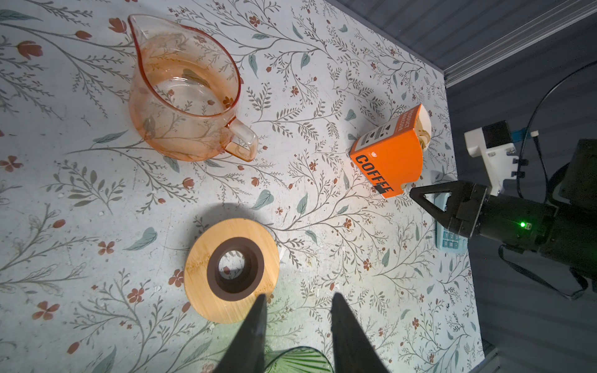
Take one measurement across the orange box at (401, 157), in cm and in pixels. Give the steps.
Actual size ≈ 9.6 cm
Edge pixels: (383, 124), (414, 181)
Size in pixels = √((414 − 383)² + (181 − 124)²) = 65 px
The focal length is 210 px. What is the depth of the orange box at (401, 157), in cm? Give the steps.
Distance = focal length × actual size ÷ size in pixels = 210 × 9.6 ÷ 65 = 31.0 cm
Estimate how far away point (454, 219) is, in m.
0.283
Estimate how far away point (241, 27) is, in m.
0.295
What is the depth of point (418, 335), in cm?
39.5
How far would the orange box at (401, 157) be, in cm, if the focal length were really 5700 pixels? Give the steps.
Distance = focal length × actual size ÷ size in pixels = 5700 × 9.6 ÷ 65 = 841.8 cm
